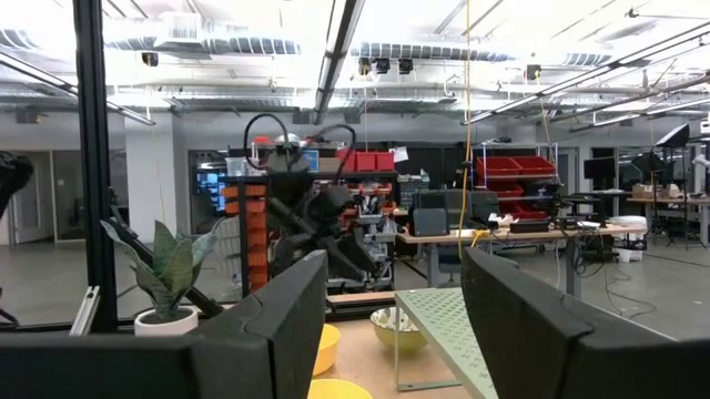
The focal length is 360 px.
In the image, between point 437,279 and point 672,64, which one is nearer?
point 437,279

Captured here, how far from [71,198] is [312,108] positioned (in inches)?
138.92

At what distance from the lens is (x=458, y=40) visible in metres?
3.788

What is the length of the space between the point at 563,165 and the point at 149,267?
5.760 m

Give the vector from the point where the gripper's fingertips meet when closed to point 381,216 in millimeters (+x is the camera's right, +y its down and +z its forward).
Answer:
(155, 78, 2294)

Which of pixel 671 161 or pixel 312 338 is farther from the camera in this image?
pixel 671 161

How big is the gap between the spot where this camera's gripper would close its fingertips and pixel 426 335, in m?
0.291

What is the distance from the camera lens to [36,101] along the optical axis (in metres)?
4.600

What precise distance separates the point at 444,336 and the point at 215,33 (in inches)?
148.80

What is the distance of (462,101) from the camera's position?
498.3cm

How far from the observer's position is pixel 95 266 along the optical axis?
67.8cm

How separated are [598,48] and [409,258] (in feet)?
10.697

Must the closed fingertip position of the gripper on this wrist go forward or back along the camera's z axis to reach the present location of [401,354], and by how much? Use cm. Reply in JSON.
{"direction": "forward", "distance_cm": 48.9}

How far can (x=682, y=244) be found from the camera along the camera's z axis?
5086mm

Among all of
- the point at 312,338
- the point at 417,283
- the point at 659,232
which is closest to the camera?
the point at 312,338

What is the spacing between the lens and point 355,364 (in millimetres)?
572

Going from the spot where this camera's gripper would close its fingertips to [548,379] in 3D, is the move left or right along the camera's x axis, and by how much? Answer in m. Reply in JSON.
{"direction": "right", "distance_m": 0.024}

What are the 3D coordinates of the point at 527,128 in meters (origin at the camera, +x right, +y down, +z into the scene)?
(2.539, -1.101, 5.296)

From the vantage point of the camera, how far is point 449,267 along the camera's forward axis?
289.7cm

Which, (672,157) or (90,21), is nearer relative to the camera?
(90,21)

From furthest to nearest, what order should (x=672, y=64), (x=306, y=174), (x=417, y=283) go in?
(x=672, y=64)
(x=417, y=283)
(x=306, y=174)

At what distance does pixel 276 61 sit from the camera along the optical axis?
4.272 metres

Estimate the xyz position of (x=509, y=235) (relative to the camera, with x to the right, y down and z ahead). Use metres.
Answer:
(1.069, 0.232, 2.492)

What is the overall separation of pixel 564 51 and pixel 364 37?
90.86 inches

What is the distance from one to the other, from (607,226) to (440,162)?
2.564 meters

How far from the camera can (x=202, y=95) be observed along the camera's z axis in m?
4.758

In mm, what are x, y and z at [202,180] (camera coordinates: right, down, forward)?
(-2151, -310, 5007)
